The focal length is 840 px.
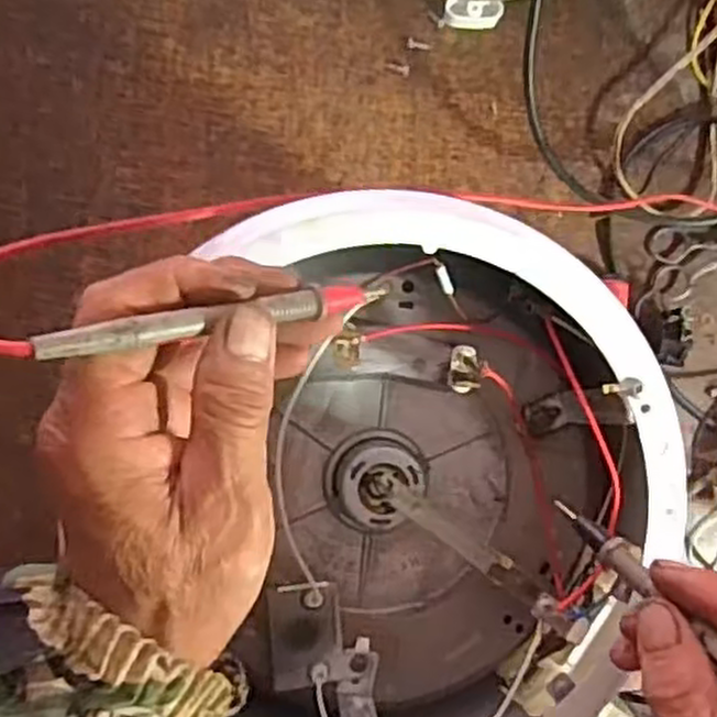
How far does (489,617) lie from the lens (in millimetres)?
398

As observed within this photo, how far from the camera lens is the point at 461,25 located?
0.520 metres

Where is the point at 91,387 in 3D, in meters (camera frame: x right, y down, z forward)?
(-0.075, 0.009, 0.250)

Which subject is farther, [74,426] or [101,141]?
[101,141]

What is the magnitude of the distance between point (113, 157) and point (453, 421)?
26.0 cm

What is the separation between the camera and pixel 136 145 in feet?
1.685

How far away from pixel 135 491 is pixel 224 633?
0.058m

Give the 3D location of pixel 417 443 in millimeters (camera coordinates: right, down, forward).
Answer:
(30, 42, 409)

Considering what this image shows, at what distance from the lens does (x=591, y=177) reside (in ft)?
1.767

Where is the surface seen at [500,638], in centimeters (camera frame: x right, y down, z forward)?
(6.9, 13.4, 39.7)

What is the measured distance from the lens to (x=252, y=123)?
0.523 meters

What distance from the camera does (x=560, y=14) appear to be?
540 millimetres

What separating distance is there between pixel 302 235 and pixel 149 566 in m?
0.139

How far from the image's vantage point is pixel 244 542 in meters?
0.260

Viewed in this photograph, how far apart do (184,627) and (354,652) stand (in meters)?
0.145

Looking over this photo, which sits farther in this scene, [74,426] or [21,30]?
[21,30]

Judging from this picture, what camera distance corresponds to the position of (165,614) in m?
0.260

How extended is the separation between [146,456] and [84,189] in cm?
30.7

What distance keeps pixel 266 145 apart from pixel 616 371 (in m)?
0.280

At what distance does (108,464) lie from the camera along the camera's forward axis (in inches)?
9.72
